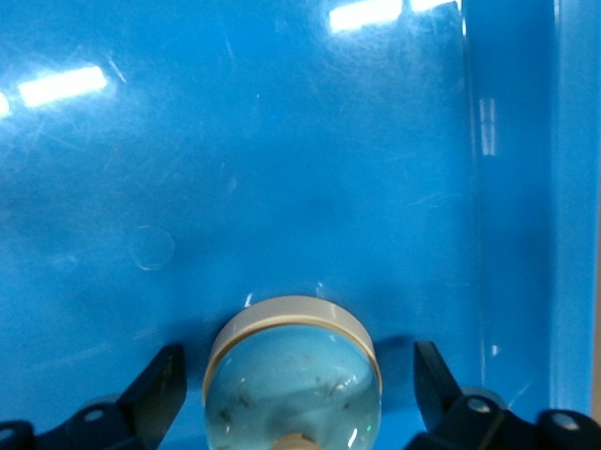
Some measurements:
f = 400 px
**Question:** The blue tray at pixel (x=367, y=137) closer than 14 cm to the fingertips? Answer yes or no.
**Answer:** Yes

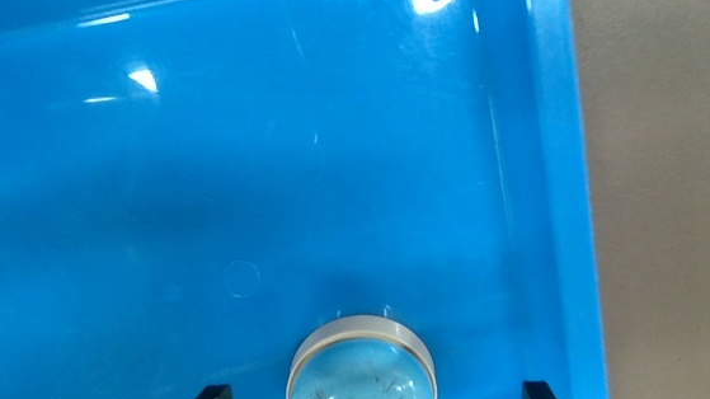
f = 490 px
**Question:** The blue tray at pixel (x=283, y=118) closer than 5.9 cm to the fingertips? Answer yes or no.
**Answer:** No

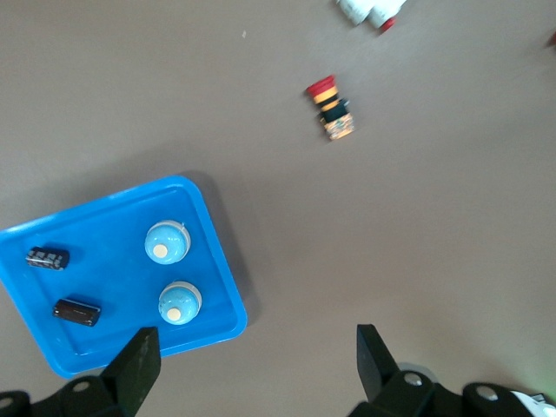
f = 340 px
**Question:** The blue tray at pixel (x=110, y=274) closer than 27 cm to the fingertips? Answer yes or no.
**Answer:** No

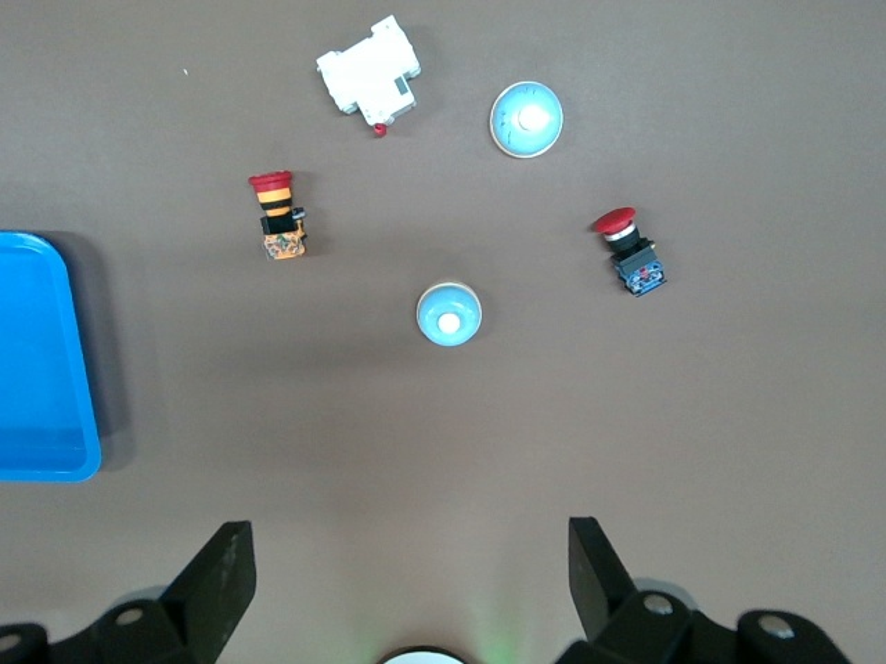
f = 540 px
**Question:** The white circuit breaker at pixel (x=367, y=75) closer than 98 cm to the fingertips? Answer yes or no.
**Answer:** Yes

